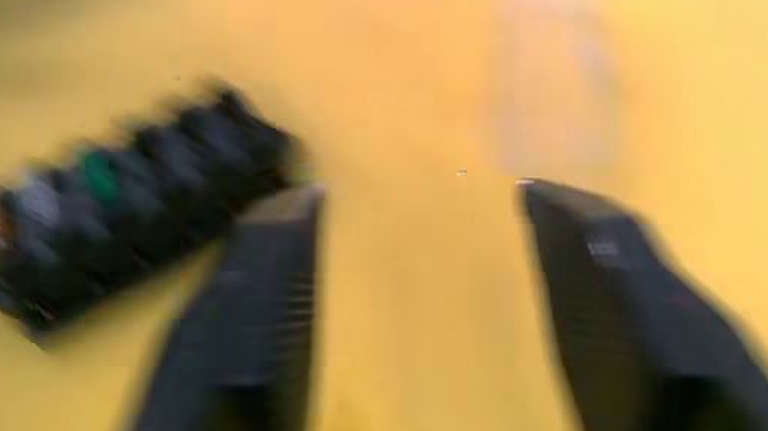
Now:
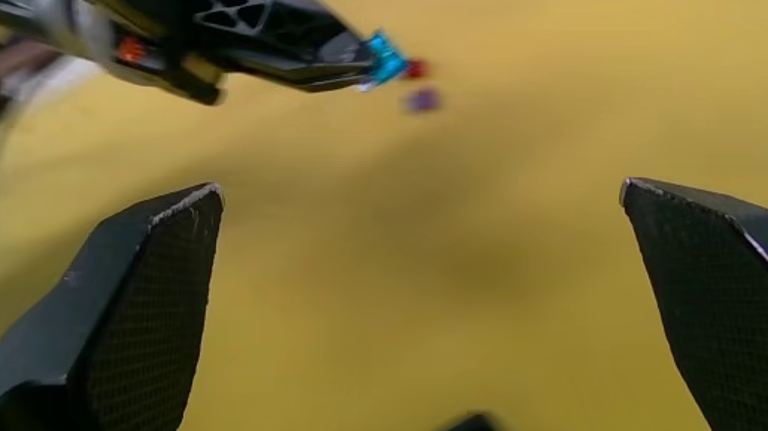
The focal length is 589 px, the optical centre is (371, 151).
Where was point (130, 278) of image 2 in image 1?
on the gripper
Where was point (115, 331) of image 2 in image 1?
on the gripper
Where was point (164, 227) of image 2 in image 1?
on the gripper
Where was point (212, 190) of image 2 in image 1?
on the gripper
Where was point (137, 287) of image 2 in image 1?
on the gripper
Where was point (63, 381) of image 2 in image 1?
on the gripper
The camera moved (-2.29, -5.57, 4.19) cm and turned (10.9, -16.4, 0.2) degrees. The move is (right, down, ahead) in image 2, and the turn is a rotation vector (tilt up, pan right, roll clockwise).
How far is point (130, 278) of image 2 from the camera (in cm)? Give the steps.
Match in image 1: it moves with the camera, so can't triangulate
Estimated depth ≈ 6.5 cm
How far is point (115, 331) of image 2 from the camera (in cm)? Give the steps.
Match in image 1: it moves with the camera, so can't triangulate
Estimated depth ≈ 6.1 cm
